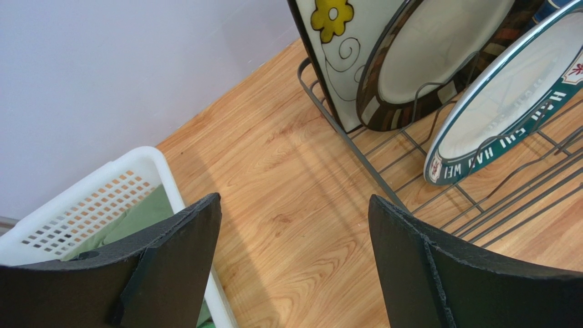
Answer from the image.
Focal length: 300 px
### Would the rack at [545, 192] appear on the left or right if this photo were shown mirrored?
left

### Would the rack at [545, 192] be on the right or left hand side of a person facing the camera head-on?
left

